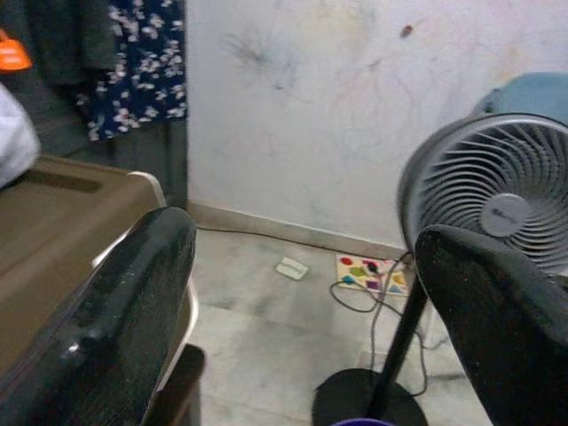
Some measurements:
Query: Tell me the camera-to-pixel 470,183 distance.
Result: Around 0.481 meters
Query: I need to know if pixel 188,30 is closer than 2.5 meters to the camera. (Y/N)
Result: Y
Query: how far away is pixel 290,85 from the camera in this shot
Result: Around 1.231 meters
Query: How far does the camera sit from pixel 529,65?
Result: Around 1.079 meters
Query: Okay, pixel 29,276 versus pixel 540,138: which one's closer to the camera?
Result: Pixel 29,276
